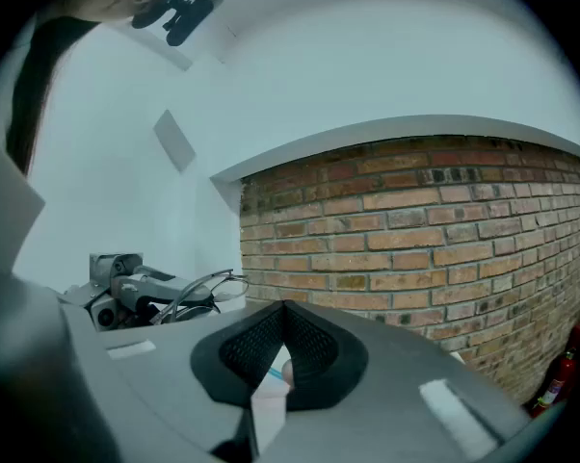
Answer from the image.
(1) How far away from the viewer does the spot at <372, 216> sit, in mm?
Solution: 403 mm
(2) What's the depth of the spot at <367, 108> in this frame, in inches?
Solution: 10.6 in
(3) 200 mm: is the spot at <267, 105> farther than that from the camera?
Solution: yes
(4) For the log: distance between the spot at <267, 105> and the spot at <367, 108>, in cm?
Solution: 31.4 cm
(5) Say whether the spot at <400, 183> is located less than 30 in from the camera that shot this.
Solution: yes
